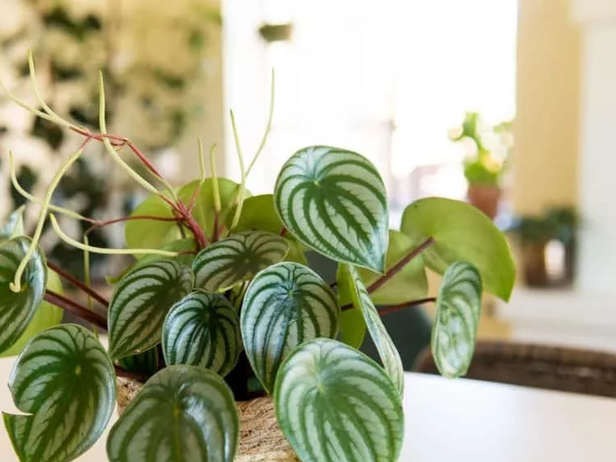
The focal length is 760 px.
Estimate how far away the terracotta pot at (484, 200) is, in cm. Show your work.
Edges: (490, 183), (491, 218)
True span ~ 12.6 cm
Span in pixels = sqrt((491 - 490)**2 + (218 - 183)**2) = 35 px
Depth = focal length * true span / span in pixels = 760 * 12.6 / 35 = 273.6 cm
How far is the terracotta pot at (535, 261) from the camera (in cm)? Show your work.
Edges: (533, 241), (534, 288)
True span ~ 15.5 cm
Span in pixels = sqrt((534 - 533)**2 + (288 - 241)**2) = 47 px
Depth = focal length * true span / span in pixels = 760 * 15.5 / 47 = 250.6 cm
